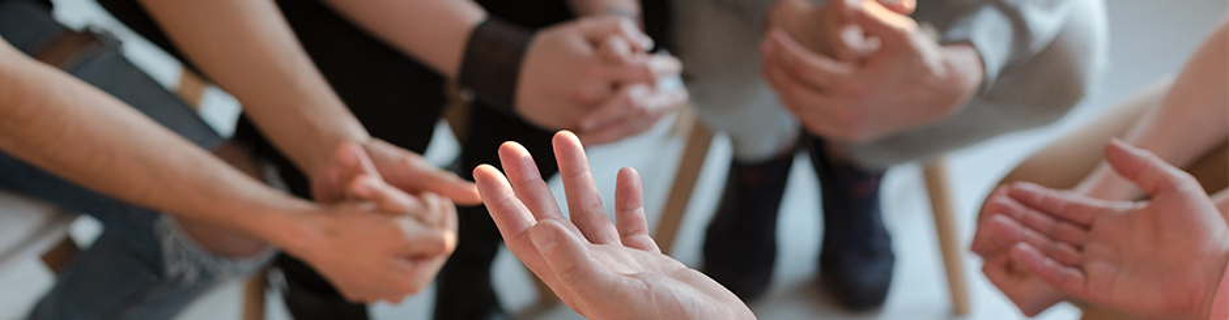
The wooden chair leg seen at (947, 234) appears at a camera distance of 43 in.
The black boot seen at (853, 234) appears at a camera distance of 44 in.
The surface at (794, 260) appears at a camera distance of 48 in.
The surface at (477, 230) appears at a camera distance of 40 in.
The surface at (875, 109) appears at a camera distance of 33 in.
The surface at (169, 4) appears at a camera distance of 29 in.
